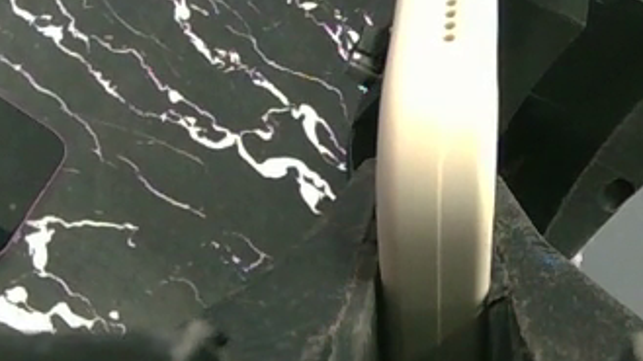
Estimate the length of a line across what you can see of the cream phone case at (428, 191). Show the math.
Actual size ~ 1.3 cm
Endpoints: (376, 191), (493, 191)
Size in pixels = 493 - 376 = 117 px
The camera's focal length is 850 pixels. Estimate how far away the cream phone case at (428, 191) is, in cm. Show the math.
Distance = focal length * actual size / size in pixels = 850 * 1.3 / 117 = 9.4 cm
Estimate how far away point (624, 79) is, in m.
0.202
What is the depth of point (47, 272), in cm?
36.3
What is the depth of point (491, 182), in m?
0.093
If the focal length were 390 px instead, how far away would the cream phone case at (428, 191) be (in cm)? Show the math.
Distance = focal length * actual size / size in pixels = 390 * 1.3 / 117 = 4.3 cm
